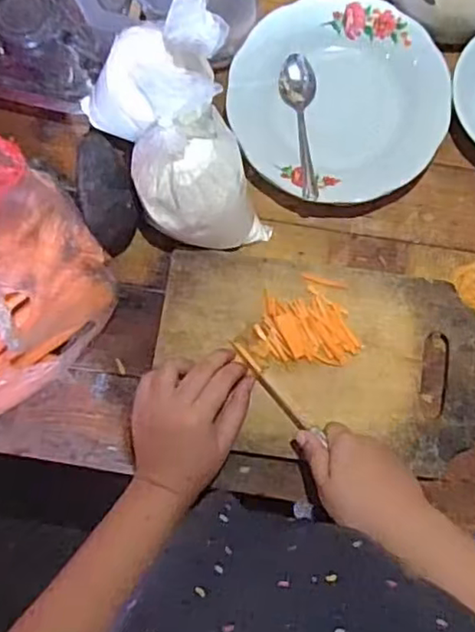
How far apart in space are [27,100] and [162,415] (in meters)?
0.360

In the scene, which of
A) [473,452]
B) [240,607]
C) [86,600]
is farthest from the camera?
[473,452]

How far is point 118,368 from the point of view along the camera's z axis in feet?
1.985

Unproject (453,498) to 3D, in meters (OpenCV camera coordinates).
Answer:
(0.199, 0.164, 0.556)

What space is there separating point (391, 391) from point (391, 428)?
0.032 metres

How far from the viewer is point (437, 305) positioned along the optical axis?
1.832ft

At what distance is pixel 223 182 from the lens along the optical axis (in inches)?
20.11

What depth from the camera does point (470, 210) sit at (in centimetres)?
57.9

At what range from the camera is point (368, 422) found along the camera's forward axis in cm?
55.4

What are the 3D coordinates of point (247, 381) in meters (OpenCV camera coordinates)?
(0.013, 0.057, 0.566)

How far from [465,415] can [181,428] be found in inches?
9.95

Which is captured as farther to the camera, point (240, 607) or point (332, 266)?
point (332, 266)

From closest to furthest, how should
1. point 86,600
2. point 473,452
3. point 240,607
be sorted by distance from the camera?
point 240,607, point 86,600, point 473,452

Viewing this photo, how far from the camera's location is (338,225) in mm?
599

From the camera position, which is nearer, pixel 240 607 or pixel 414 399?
pixel 240 607

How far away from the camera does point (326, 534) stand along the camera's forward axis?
428mm

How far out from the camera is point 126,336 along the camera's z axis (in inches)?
23.85

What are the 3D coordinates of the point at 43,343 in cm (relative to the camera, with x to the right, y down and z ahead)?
(-17.1, 2.1, 58.9)

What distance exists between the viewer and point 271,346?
57.2 centimetres

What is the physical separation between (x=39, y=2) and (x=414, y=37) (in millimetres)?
352

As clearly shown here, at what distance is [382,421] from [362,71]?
33.3 centimetres

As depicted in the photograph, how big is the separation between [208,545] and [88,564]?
109 mm
